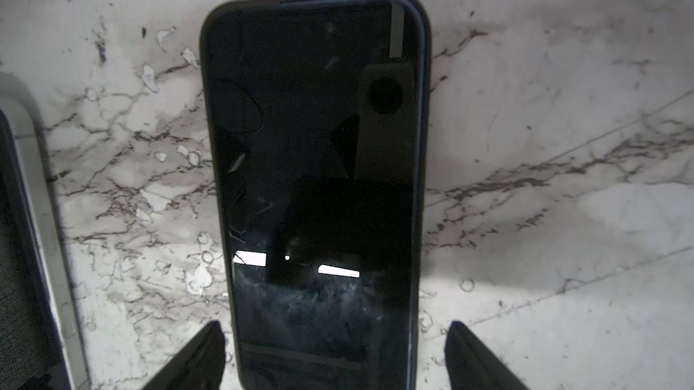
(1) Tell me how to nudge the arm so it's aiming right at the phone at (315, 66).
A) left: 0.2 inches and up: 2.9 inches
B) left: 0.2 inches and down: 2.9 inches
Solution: A) left: 0.2 inches and up: 2.9 inches
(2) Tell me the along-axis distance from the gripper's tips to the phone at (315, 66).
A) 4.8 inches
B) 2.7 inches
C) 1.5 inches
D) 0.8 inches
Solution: C) 1.5 inches
